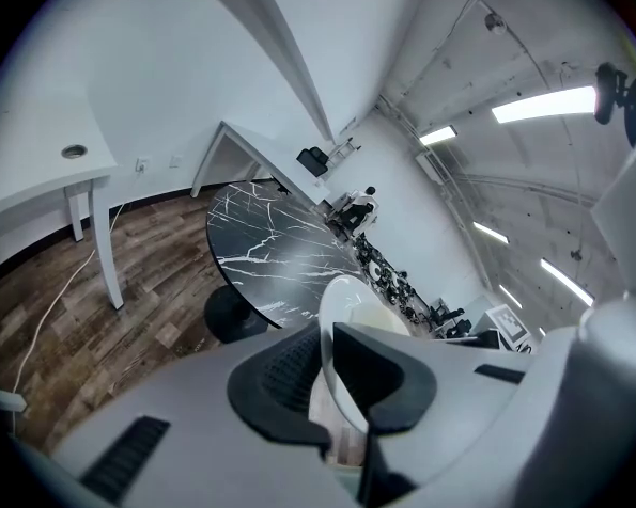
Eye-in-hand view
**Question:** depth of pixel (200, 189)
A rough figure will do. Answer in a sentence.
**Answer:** Pixel (200, 189) appears at a camera distance of 131 centimeters.

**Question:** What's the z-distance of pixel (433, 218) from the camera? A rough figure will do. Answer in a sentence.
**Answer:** Pixel (433, 218) has a depth from the camera of 416 centimeters.

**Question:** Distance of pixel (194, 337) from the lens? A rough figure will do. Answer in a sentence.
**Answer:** From the viewpoint of this photo, pixel (194, 337) is 69 centimeters away.

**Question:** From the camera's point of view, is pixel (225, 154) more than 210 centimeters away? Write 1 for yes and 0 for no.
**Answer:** 0

